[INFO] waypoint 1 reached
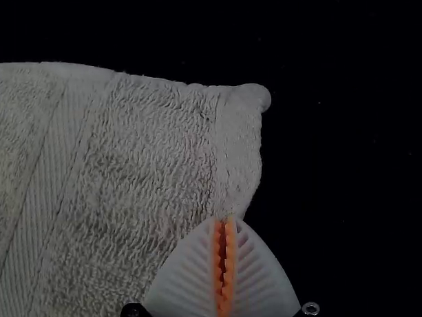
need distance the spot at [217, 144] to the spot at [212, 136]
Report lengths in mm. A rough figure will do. About 3 millimetres.
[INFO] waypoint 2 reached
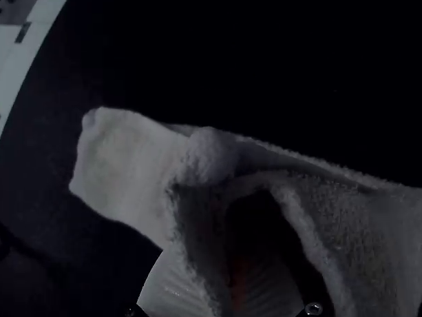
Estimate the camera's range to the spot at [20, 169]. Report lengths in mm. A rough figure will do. About 439 millimetres.
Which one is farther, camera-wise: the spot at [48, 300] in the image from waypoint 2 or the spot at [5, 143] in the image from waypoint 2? The spot at [5, 143] in the image from waypoint 2.
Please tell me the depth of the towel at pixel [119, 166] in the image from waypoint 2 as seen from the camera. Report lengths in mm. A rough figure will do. About 323 millimetres.
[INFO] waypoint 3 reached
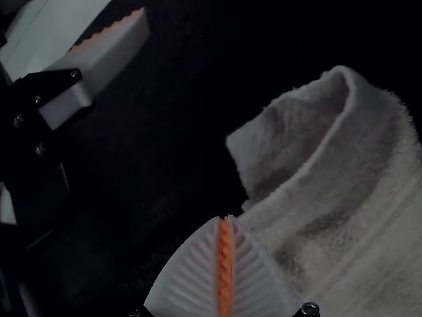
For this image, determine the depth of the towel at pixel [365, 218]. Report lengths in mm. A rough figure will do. About 152 millimetres.
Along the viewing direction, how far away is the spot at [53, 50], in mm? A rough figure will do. About 428 millimetres.
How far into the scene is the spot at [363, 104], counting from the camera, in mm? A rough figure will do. About 127 millimetres.
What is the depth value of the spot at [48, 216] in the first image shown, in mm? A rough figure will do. About 125 millimetres.
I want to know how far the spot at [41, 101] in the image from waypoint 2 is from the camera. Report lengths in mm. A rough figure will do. About 446 millimetres.
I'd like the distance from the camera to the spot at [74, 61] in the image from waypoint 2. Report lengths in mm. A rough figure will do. About 425 millimetres.
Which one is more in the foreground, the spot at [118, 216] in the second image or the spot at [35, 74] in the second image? The spot at [118, 216] in the second image.
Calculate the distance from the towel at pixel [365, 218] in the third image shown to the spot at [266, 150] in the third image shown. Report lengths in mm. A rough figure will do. About 55 millimetres.
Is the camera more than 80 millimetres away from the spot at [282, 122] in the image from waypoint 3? Yes.
